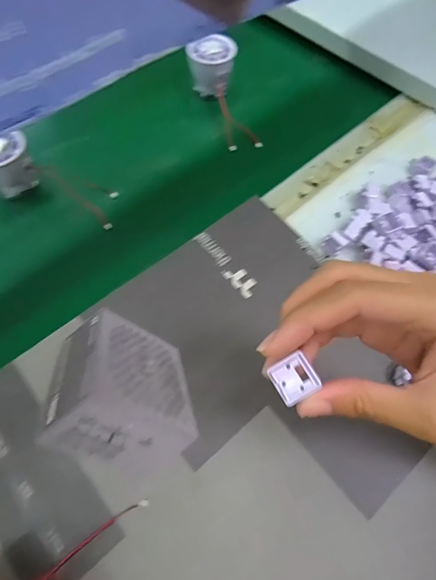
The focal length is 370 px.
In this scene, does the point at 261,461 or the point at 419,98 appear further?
the point at 419,98

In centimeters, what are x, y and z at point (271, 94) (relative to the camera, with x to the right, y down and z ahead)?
(8.2, -30.1, 57.0)

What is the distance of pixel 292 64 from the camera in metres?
0.55

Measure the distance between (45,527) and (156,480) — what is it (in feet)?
0.28

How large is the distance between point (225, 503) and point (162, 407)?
0.284 ft

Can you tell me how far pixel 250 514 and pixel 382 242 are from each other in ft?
0.89

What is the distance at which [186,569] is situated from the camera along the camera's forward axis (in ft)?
0.85

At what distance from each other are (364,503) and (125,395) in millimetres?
206

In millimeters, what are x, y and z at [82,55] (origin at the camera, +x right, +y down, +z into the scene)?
(-50, -87, 137)

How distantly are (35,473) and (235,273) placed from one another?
0.24m

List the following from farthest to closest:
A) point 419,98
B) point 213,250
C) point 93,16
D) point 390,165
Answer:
1. point 419,98
2. point 390,165
3. point 213,250
4. point 93,16

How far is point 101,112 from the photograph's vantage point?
0.49 metres

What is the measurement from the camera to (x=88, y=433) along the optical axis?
11.73 inches

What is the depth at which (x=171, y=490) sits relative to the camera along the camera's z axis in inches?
11.09

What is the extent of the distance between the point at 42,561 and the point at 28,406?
110 millimetres

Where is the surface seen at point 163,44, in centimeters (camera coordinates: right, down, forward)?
(-2.3, -10.4, 15.7)

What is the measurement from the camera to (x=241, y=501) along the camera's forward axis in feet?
0.92

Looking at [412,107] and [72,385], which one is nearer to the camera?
[72,385]

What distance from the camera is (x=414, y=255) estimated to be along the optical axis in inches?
14.09

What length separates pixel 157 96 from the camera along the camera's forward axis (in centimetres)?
49.1

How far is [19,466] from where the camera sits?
286mm

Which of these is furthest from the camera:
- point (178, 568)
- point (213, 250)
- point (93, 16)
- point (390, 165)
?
point (390, 165)

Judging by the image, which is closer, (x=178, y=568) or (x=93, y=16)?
(x=93, y=16)
